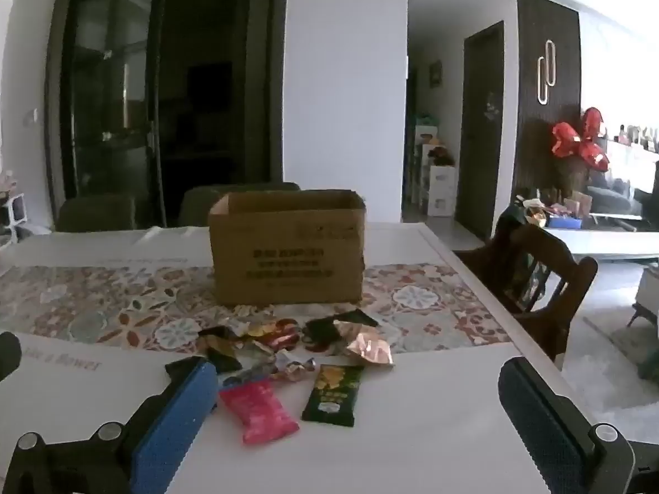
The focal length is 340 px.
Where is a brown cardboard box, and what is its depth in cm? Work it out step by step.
Position in the image: (277, 246)
Edges: (212, 248), (363, 246)
Size in the image = sqrt((363 - 212)**2 + (248 - 246)**2) = 151 px
True size ~ 22.4 cm
Distance = focal length * true size / size in the image = 340 * 22.4 / 151 = 50.4 cm
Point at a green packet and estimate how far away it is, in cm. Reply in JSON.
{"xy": [332, 397], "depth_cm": 32.7}
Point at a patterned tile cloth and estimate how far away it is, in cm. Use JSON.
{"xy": [135, 306], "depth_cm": 48.7}
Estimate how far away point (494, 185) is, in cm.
288.6
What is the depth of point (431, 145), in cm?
388.3
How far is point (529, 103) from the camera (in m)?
2.289
